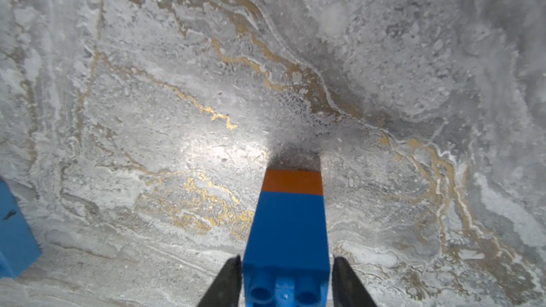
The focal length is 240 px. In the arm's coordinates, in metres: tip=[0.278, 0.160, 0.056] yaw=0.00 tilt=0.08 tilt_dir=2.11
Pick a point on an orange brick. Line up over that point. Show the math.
Orange brick: at (292, 180)
Going straight down, the gripper lands at: (289, 272)
Error right in the image ≈ 0.000 m
Error up in the image ≈ 0.015 m
Image right, in the arm's axes = (cos(yaw), sin(yaw)) = (cos(0.00), sin(0.00)) = (1.000, 0.000)
Image up, in the arm's axes = (-sin(yaw), cos(yaw)) = (0.000, 1.000)
Move = error right * image right + error up * image up = 0.000 * (1.000, 0.000) + 0.015 * (0.000, 1.000) = (0.000, 0.015) m
Goal = tip + move = (0.278, 0.160) + (0.000, 0.015) = (0.278, 0.175) m
Length of the move = sqrt(0.000^2 + 0.015^2) = 0.015 m
Lined up to begin with (within 0.02 m)? 0.015 < 0.02, so yes
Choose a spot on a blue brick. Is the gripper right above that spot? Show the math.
Blue brick: at (286, 241)
Going straight down, the gripper lands at: (289, 272)
Error right in the image ≈ -0.001 m
Error up in the image ≈ 0.013 m
Image right, in the arm's axes = (cos(yaw), sin(yaw)) = (cos(0.00), sin(0.00)) = (1.000, 0.000)
Image up, in the arm's axes = (-sin(yaw), cos(yaw)) = (0.000, 1.000)
Move = error right * image right + error up * image up = -0.001 * (1.000, 0.000) + 0.013 * (0.000, 1.000) = (-0.001, 0.013) m
Goal = tip + move = (0.278, 0.160) + (-0.001, 0.013) = (0.277, 0.173) m
Length of the move = sqrt((-0.001)^2 + 0.013^2) = 0.013 m
Lined up (within 0.02 m)? 0.013 < 0.02, so yes
